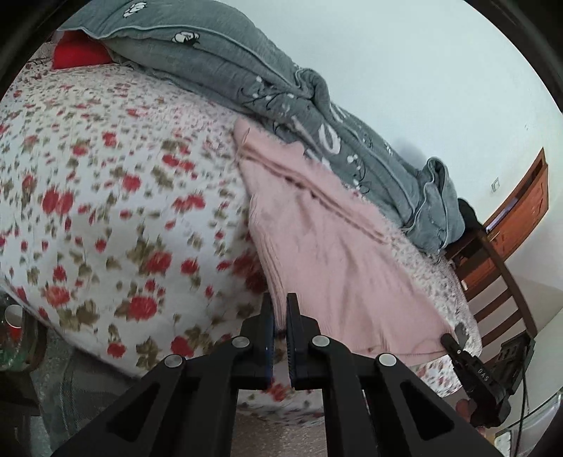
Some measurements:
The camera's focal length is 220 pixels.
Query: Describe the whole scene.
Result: A pink garment lies on a bed with a floral cover, and a bunched grey-blue patterned blanket lies along the far side. Dark gripper fingers reach in from the bottom of the view, and a wooden chair-like piece of furniture stands on the right near a pale wall.
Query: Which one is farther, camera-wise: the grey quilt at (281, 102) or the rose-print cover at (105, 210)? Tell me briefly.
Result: The grey quilt is further.
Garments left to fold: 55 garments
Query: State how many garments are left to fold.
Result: 55 garments.
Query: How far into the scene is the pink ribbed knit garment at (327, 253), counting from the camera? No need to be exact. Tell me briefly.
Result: It's about 0.26 m away.
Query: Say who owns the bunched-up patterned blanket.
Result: I can't tell from the photo who owns the blanket.
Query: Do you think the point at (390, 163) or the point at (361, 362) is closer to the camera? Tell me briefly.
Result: Should be the point at (361, 362).
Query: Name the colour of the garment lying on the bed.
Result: Light pink.
